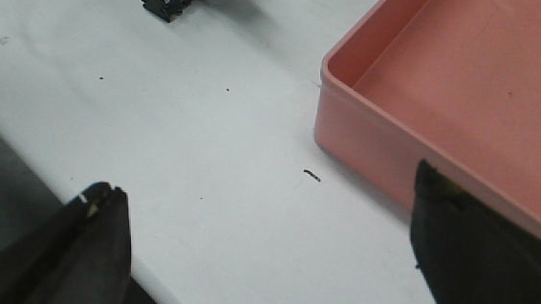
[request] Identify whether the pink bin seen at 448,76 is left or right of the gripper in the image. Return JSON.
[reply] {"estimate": "right"}
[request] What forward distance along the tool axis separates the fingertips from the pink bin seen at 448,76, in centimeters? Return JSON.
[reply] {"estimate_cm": 30.0}
